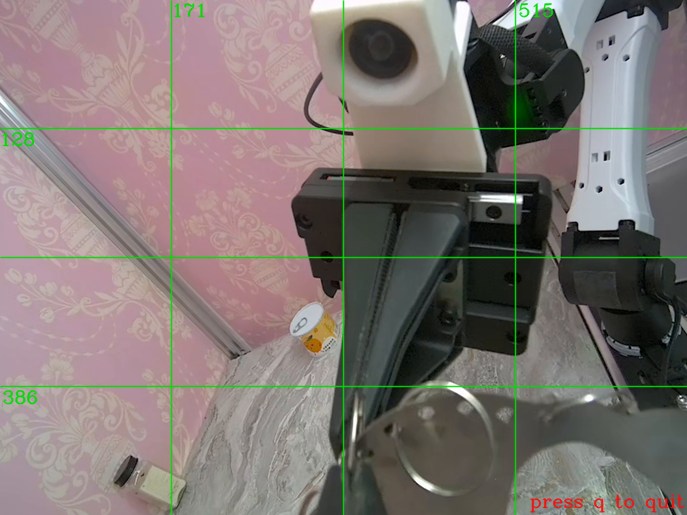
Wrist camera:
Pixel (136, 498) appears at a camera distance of seven hundred eleven millimetres.
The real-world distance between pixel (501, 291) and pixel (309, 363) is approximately six hundred forty-six millimetres.
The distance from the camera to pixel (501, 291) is one hundred sixty-four millimetres.
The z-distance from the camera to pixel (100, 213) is eight hundred eighteen millimetres.
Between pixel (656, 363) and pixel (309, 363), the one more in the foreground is pixel (656, 363).
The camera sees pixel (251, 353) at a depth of nine hundred twenty-six millimetres.
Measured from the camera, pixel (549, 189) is one hundred fifty millimetres away.
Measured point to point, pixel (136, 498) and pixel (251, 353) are three hundred seventeen millimetres apart.
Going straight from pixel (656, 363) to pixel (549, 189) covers three hundred seventy-four millimetres.
